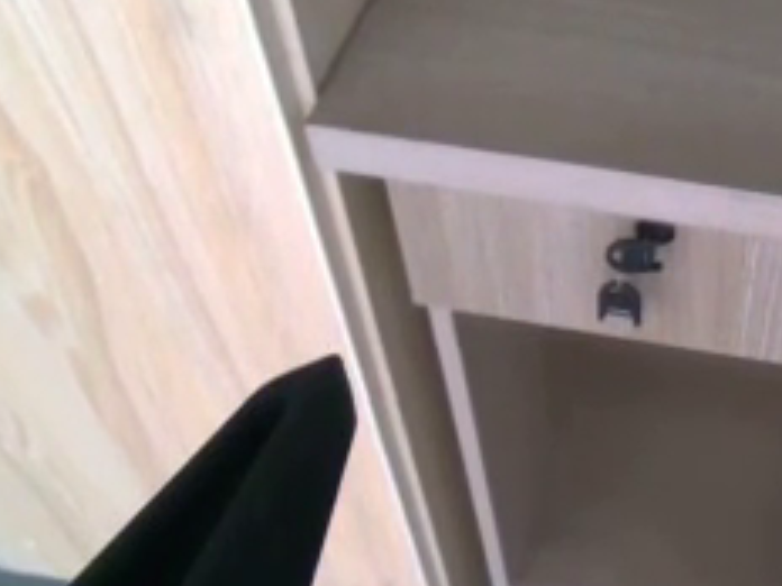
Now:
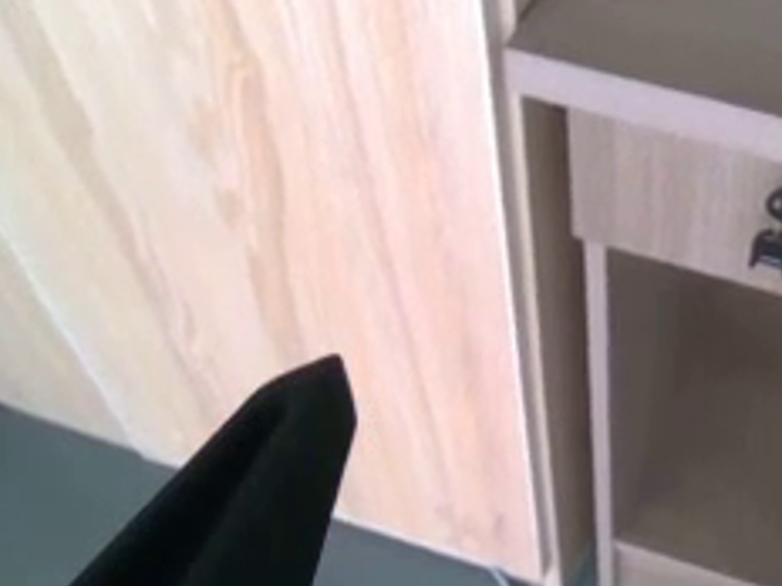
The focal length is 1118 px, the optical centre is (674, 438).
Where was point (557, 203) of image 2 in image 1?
[392, 273]
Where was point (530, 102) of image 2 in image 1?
[346, 177]
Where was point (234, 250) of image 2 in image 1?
[54, 354]
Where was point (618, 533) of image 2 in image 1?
[514, 583]
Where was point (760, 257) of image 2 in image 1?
[608, 308]
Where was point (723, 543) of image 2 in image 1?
[624, 578]
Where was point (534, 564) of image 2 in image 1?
out of view
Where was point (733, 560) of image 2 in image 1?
out of view
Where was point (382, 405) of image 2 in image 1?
hidden
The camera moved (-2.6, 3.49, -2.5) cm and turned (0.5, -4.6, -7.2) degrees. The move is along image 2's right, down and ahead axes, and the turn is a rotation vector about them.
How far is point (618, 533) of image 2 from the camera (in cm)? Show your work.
Match in image 1: (514, 583)
Lens distortion: small
Without the rotation = (514, 583) rotated by (-0.5, 4.6, 7.2) degrees = (587, 576)
Disparity in y = 576 - 533 = 43 px
Pixels from centre = 576 - 438 = 138 px
Depth = (focal length * move down - pixels from centre * move ahead) / disparity = (1118 * 3.49 - 138 * (-2.5)) / 43 = (3901.82 - (-345)) / 43 = 4246.82 / 43 = 98.8 cm
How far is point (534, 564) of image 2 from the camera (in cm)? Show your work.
Match in image 1: out of view, so can't triangulate
Depth by eye ≈ 99.9 cm
